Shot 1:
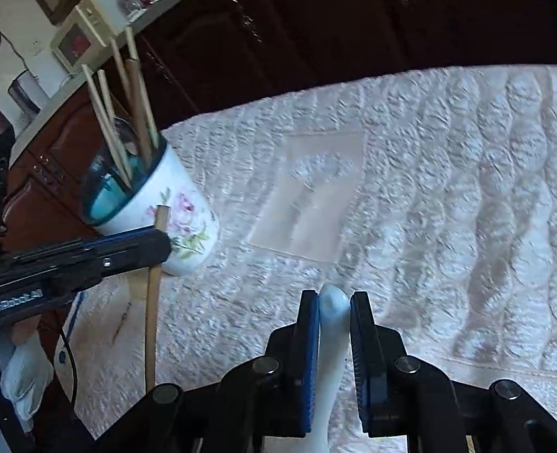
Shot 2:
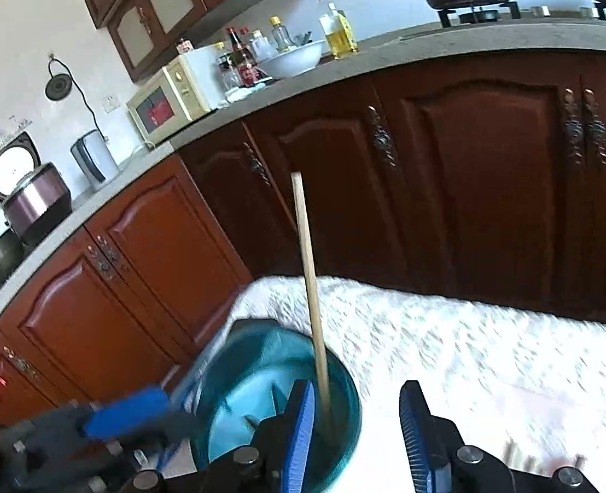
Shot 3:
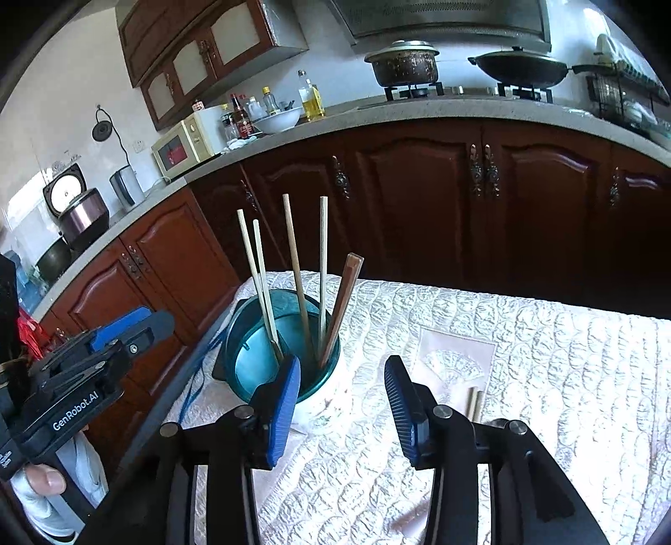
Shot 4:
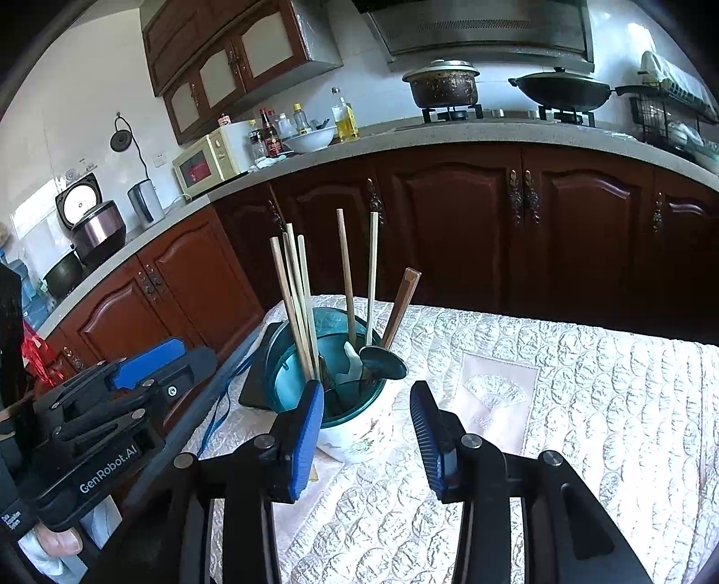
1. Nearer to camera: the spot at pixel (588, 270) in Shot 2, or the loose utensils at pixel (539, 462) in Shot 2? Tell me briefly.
The loose utensils at pixel (539, 462) in Shot 2 is closest.
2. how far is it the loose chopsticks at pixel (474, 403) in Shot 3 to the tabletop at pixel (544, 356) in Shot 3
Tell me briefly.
109 mm or so.
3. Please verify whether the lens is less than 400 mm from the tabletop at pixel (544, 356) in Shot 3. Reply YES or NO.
YES.
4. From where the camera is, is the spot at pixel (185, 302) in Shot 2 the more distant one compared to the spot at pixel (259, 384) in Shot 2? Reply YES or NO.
YES.
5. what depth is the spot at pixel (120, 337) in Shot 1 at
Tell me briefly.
Roughly 341 mm.
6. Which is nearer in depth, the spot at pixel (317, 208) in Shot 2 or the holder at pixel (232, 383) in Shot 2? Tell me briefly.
The holder at pixel (232, 383) in Shot 2 sits closer.
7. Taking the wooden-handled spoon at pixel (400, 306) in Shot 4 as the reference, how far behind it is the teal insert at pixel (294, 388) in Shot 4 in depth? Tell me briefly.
Just about 85 mm.
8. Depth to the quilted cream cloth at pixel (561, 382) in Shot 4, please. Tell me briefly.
Around 262 mm.
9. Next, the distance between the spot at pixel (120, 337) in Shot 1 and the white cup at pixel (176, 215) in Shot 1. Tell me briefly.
172 mm or so.
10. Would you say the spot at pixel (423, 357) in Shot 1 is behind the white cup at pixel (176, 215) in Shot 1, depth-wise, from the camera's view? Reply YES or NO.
NO.
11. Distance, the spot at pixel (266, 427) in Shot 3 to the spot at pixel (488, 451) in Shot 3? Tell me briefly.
Approximately 71 mm.
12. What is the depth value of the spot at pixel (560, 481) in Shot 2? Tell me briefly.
47 mm, roughly.
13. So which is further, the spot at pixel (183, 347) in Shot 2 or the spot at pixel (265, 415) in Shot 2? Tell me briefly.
The farther one is the spot at pixel (183, 347) in Shot 2.
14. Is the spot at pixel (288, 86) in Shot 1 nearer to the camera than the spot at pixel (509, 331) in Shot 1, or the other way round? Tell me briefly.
The closer one is the spot at pixel (509, 331) in Shot 1.
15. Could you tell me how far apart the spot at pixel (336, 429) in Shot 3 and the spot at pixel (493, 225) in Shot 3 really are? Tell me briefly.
681 mm or so.
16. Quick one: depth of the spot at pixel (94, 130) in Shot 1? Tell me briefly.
The depth is 1141 mm.
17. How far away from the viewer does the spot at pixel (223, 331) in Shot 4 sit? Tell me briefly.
Depth: 1214 mm.
